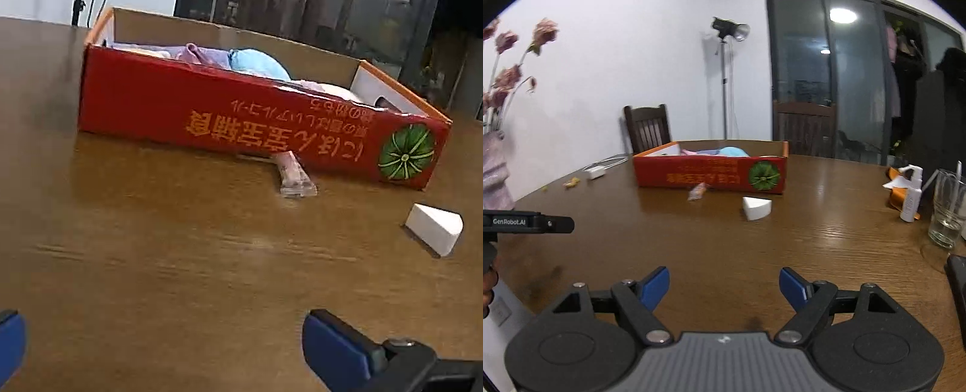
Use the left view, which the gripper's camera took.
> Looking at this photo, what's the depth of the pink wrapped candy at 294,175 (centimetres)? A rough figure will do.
about 36 centimetres
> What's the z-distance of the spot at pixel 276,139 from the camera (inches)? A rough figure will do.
about 16 inches
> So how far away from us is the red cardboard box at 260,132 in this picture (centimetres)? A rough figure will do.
about 39 centimetres
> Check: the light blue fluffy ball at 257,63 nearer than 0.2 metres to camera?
no
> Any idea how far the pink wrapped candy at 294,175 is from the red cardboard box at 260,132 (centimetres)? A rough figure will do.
about 5 centimetres
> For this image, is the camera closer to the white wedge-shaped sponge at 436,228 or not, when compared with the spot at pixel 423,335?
no
